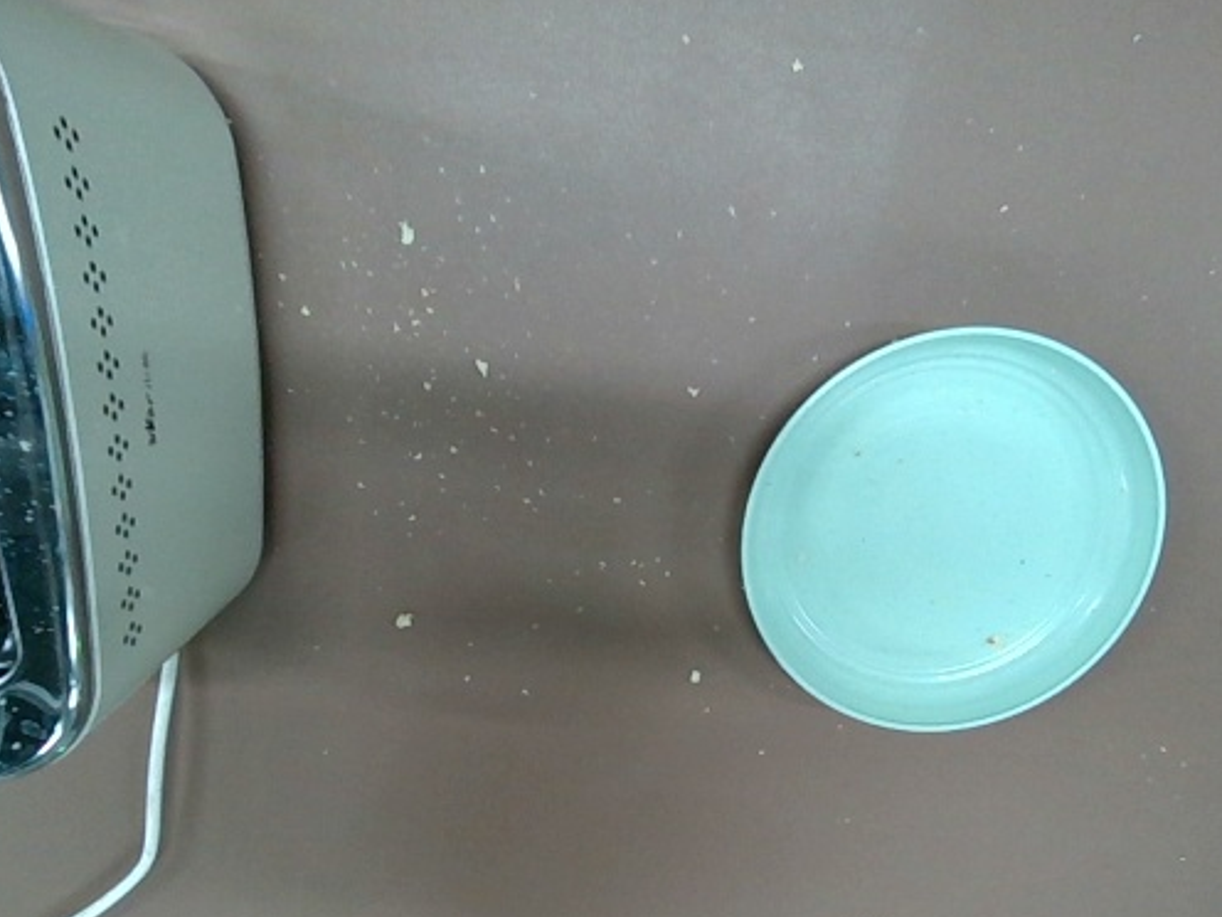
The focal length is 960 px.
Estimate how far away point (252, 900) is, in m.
0.55
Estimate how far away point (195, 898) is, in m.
0.55
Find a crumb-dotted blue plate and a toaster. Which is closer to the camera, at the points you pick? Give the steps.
Crumb-dotted blue plate: pixel (954, 516), depth ~ 46.5 cm
Toaster: pixel (45, 380), depth ~ 26.8 cm
Comparison: 26.8 < 46.5
Closer to the camera: toaster
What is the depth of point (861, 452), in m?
0.45
